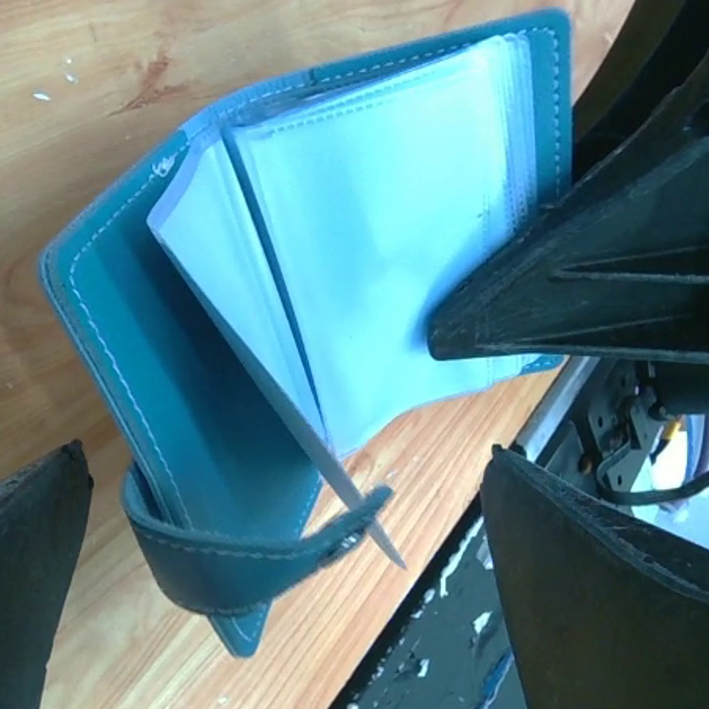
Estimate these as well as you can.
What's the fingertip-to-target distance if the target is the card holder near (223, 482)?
16 mm
